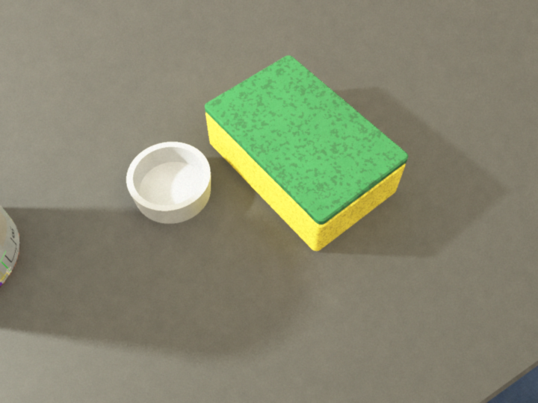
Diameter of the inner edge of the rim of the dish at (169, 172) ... 44 millimetres
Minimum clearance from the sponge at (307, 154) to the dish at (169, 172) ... 15 millimetres
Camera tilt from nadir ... 32°
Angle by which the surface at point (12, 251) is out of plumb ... 0°
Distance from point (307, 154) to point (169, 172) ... 96 millimetres
